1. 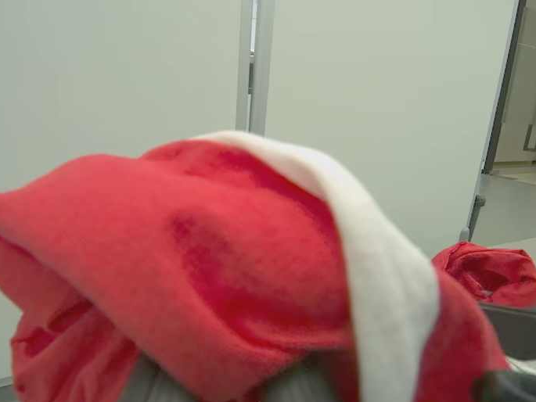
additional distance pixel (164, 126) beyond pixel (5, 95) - 0.18 metres.
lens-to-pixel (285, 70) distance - 0.93 metres.
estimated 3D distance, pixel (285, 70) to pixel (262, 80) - 0.07 metres.
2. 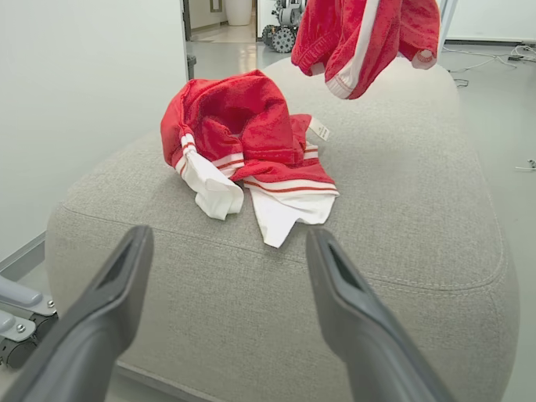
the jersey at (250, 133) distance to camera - 0.42 metres.
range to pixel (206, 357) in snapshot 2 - 0.42 metres.
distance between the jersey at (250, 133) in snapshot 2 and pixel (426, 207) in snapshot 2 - 0.20 metres.
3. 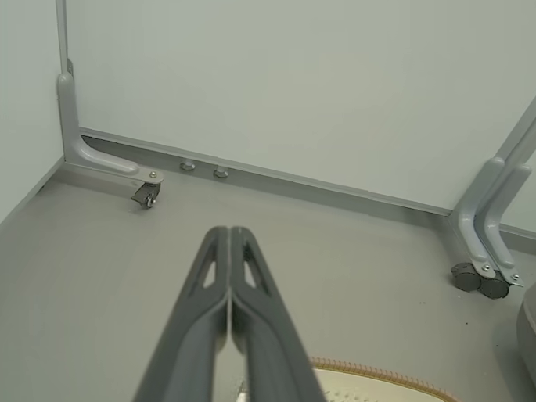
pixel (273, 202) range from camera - 0.96 metres.
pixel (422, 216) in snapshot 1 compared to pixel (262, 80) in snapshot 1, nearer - Pixel (262, 80) in snapshot 1.
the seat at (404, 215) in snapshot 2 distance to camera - 0.40 metres.
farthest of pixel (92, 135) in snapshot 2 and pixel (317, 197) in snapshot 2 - Pixel (92, 135) in snapshot 2.
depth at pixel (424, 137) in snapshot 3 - 0.88 metres.
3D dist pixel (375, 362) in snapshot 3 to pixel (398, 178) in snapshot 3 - 0.44 metres.
